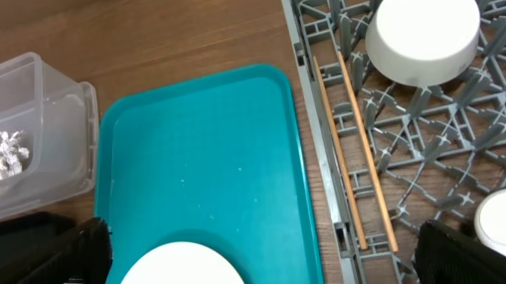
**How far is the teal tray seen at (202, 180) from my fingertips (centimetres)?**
About 35.7 centimetres from the teal tray seen at (202, 180).

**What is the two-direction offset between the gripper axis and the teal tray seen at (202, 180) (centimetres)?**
The sideways and vertical offset from the gripper's axis to the teal tray seen at (202, 180) is 8.4 centimetres to the left and 18.7 centimetres down.

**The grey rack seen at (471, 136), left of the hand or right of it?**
right

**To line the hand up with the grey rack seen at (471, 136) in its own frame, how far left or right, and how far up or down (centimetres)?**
To center the grey rack seen at (471, 136) on the tool axis, the gripper moves 22.8 centimetres to the right and 9.3 centimetres down.

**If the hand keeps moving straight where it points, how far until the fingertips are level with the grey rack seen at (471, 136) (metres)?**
It's 0.242 metres.

